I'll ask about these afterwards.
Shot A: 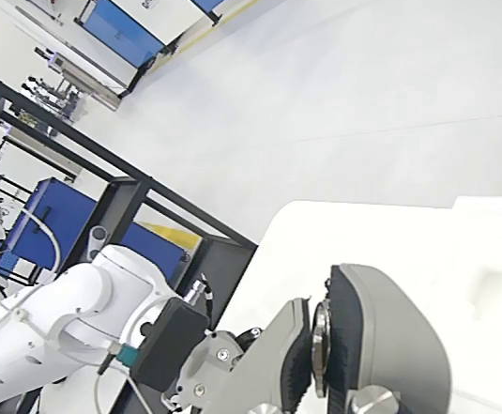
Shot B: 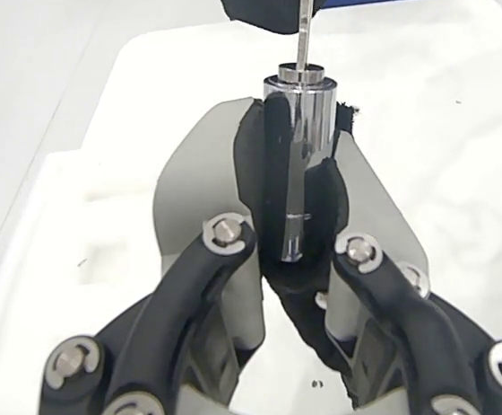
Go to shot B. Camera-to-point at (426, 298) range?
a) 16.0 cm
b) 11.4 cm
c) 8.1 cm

c

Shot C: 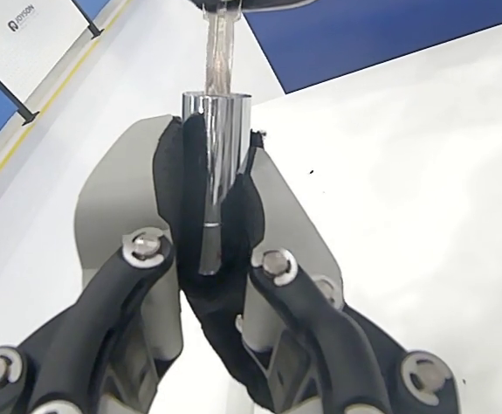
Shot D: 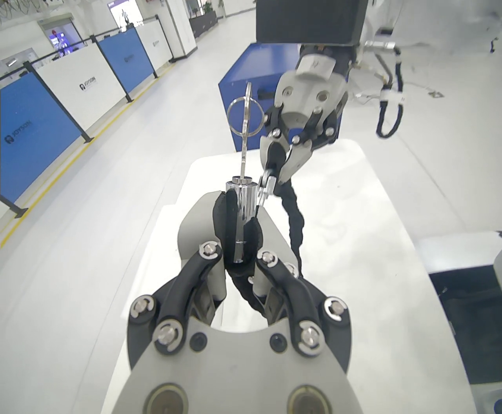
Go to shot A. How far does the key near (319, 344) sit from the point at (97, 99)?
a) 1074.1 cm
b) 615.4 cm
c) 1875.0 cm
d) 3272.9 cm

b

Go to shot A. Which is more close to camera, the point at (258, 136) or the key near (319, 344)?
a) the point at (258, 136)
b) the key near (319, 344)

b

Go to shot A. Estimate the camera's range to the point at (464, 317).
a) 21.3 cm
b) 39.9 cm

b

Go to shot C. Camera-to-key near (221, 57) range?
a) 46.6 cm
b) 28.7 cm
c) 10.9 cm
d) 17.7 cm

c

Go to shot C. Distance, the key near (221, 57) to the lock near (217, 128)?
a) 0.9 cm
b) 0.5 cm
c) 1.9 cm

c

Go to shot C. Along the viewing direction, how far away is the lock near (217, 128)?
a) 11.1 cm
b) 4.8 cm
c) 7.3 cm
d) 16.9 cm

a

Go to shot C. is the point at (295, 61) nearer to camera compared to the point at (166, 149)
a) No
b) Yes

a

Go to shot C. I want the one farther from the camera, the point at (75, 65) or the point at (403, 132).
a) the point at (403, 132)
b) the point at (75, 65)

b

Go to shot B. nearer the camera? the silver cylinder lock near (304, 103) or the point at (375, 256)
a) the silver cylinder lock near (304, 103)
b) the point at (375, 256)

b

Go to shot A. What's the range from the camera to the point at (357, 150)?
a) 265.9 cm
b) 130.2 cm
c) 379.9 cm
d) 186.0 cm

d

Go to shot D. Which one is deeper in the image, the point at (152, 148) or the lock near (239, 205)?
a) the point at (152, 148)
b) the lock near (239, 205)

a

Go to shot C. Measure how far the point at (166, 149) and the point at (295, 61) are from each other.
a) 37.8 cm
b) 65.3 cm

b

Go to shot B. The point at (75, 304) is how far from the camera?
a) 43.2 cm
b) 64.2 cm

a

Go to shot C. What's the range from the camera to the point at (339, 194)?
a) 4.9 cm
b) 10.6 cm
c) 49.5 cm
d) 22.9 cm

c

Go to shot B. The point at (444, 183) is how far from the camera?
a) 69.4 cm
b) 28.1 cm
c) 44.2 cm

c

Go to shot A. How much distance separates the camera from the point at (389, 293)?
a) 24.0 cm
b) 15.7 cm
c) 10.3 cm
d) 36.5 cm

c

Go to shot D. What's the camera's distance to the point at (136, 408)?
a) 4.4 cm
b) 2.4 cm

a

